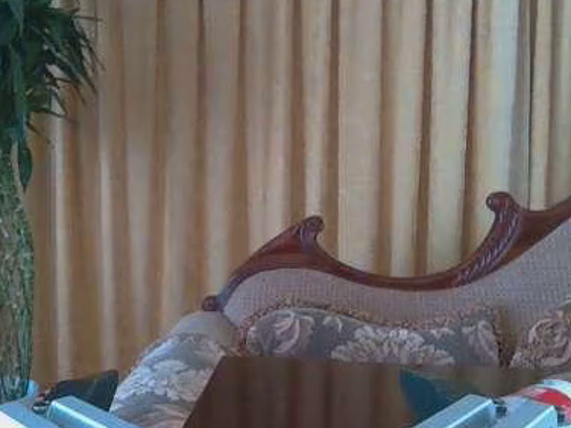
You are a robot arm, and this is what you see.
Input: The spot at pixel column 41, row 337 is how far from the camera, in feet?
Output: The spot at pixel column 41, row 337 sits about 8.0 feet away.
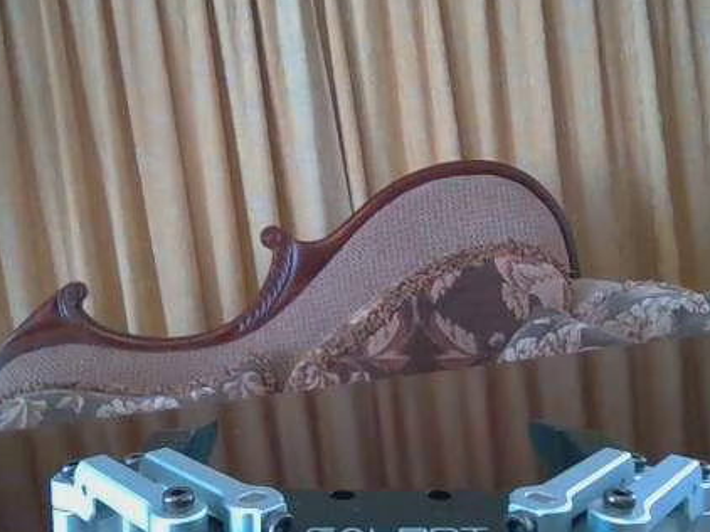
Input: The spot at pixel column 470, row 281 is how far from the camera, in feet?
Output: The spot at pixel column 470, row 281 sits about 5.0 feet away.
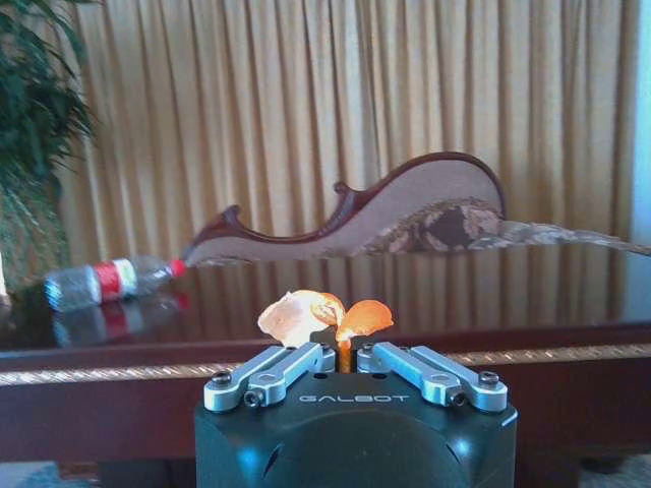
Input: The spot at pixel column 502, row 251 is how far from the camera, in feet?
Output: The spot at pixel column 502, row 251 sits about 2.5 feet away.
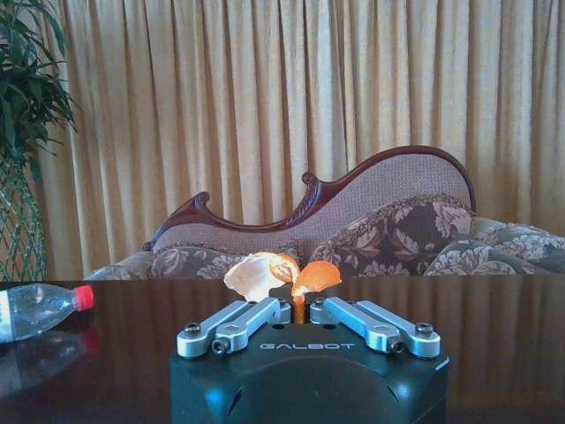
Input: The spot at pixel column 168, row 235 is how far from the camera, in feet?
Output: The spot at pixel column 168, row 235 sits about 5.9 feet away.
